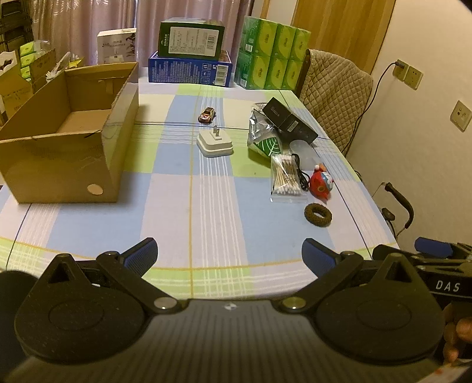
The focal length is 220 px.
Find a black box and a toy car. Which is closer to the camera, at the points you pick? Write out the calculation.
Black box: pixel (291, 127), depth: about 45.3 cm
Toy car: pixel (207, 116), depth: about 51.3 cm
Depths: 45.3 < 51.3
Closer: black box
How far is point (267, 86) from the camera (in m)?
0.753
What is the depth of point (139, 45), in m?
1.327
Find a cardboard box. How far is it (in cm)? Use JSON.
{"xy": [62, 146], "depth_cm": 21.6}
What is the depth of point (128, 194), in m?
0.329
